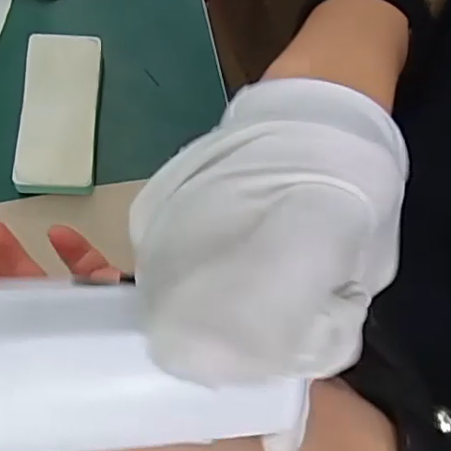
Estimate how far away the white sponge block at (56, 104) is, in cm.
29.9
